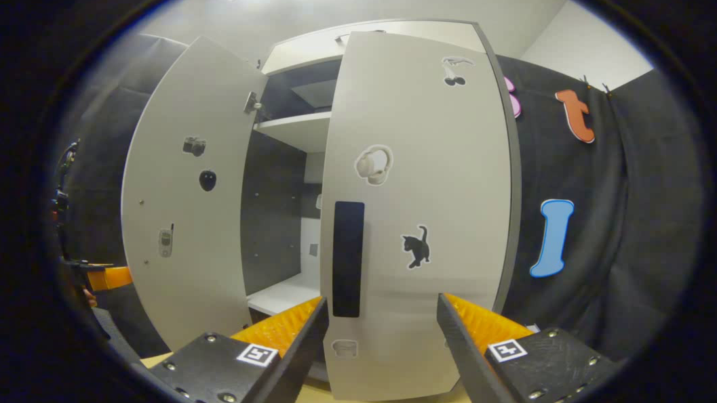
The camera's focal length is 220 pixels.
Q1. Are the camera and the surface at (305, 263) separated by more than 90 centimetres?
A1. No.

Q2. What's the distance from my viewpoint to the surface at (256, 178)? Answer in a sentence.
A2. From the lens, the surface at (256, 178) is about 44.2 centimetres away.

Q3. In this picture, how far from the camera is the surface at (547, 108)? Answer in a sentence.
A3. From the look of it, the surface at (547, 108) is 47.4 centimetres from the camera.

